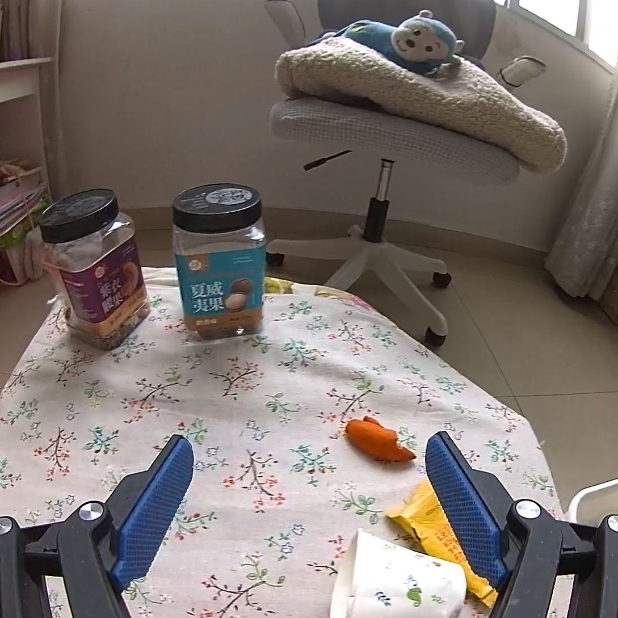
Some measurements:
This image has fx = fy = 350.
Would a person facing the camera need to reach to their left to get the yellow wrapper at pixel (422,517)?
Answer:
Yes.
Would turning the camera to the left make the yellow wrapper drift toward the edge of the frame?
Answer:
Yes.
